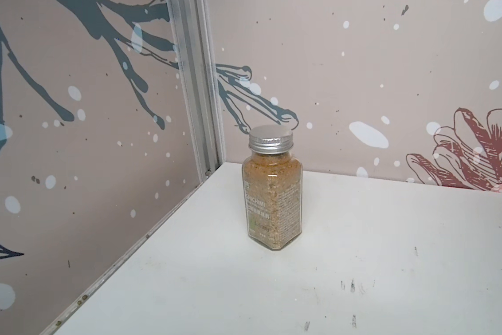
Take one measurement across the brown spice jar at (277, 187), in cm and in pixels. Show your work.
Physical span ≈ 5.8 cm
Edge pixels: (244, 187), (301, 187)
Apparent span = 301 - 244 = 57 px
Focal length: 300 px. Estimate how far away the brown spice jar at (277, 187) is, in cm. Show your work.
Distance = focal length × physical span / apparent span = 300 × 5.8 / 57 = 30.5 cm
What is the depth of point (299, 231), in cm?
34.0
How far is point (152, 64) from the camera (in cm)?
40.9
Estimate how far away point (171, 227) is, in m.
0.366
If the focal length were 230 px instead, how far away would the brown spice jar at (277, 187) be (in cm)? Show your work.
Distance = focal length × physical span / apparent span = 230 × 5.8 / 57 = 23.4 cm
